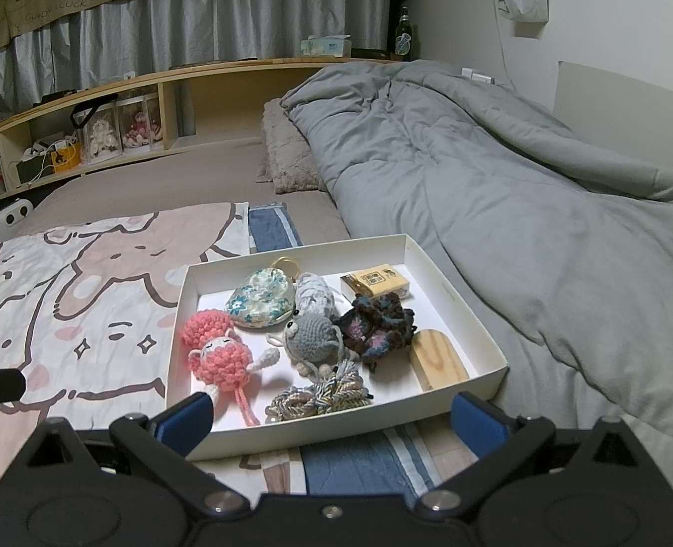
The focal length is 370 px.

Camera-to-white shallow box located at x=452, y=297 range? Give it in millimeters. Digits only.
416
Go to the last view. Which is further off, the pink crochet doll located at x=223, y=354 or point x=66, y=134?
point x=66, y=134
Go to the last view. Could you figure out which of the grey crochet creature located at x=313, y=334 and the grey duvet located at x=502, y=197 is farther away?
grey duvet
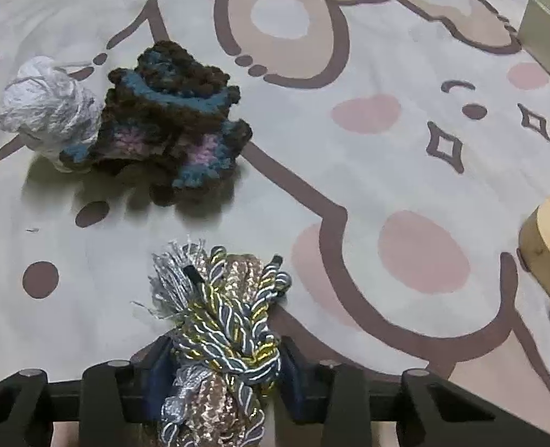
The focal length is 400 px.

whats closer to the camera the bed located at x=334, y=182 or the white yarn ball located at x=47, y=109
white yarn ball
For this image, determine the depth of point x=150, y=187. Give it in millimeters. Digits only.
206
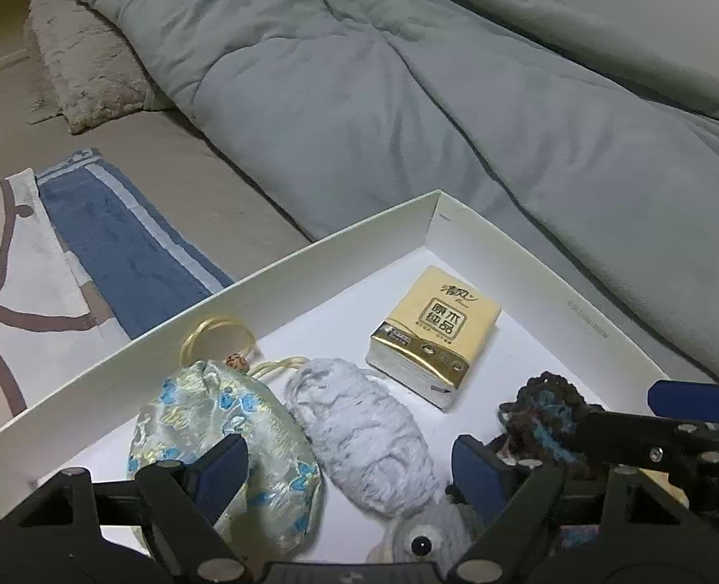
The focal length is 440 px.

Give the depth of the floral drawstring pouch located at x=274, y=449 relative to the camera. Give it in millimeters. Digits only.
175
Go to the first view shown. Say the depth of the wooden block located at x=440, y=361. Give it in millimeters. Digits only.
354
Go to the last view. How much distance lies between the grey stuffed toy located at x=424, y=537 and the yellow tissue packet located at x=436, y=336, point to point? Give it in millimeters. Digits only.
116
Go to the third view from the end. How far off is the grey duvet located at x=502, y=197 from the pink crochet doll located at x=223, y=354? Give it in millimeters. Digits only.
393
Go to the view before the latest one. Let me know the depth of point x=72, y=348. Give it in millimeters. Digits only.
157
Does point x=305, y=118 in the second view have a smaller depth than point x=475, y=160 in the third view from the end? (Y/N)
Y.
